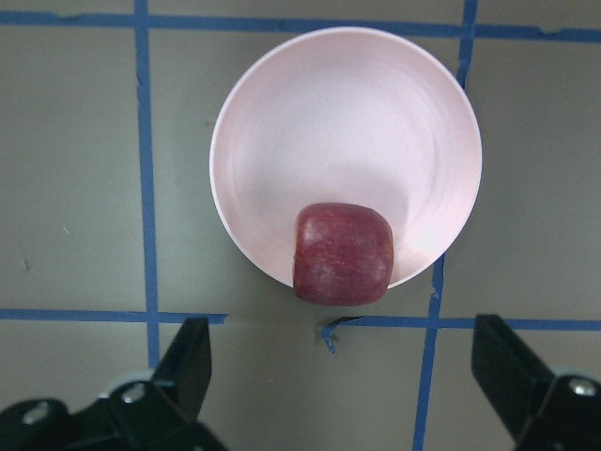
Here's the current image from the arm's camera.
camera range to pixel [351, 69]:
32 cm
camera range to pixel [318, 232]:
28 cm
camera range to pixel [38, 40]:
32 cm
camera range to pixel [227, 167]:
33 cm
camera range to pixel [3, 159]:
34 cm
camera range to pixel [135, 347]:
38 cm
